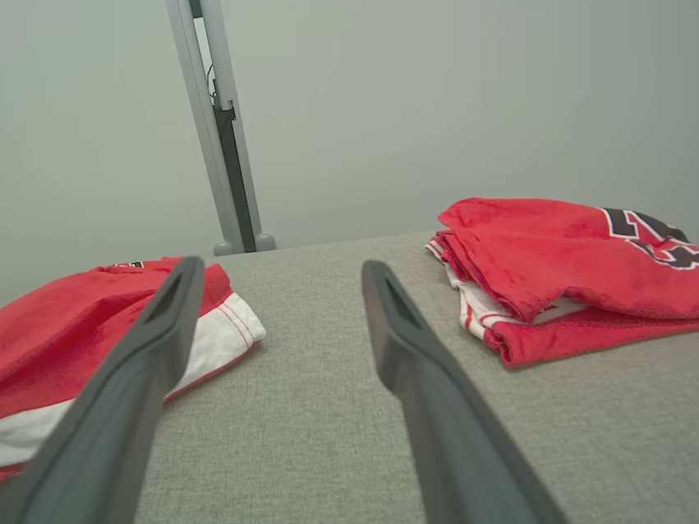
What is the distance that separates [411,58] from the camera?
721 mm

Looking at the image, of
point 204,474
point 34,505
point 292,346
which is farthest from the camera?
point 292,346

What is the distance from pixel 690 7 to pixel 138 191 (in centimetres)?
102.5

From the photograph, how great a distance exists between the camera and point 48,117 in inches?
25.90

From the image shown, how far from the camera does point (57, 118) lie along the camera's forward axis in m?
0.661

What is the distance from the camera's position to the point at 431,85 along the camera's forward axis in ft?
2.444

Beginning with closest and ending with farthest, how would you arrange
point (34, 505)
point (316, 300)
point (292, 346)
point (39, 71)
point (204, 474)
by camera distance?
point (34, 505)
point (204, 474)
point (292, 346)
point (316, 300)
point (39, 71)

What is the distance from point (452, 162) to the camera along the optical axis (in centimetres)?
81.3

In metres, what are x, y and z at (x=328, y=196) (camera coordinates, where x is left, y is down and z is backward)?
(0.046, -0.132, -0.811)

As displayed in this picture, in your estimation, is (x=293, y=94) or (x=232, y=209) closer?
(x=293, y=94)

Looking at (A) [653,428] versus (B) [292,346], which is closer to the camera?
(A) [653,428]

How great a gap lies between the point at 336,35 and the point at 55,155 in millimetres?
559

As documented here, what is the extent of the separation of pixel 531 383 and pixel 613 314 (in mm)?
84

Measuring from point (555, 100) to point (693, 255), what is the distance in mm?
531

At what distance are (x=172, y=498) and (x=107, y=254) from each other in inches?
29.42

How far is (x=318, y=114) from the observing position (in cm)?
73.9

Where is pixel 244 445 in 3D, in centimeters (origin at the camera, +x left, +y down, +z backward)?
(5.9, 10.2, -21.1)

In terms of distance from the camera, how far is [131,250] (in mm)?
786

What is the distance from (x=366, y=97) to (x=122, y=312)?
2.041ft

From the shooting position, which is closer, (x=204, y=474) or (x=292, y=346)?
(x=204, y=474)

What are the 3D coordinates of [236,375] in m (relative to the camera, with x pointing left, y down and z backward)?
(0.077, 0.077, -0.258)

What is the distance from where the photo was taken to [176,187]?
746 millimetres

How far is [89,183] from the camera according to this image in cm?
71.8
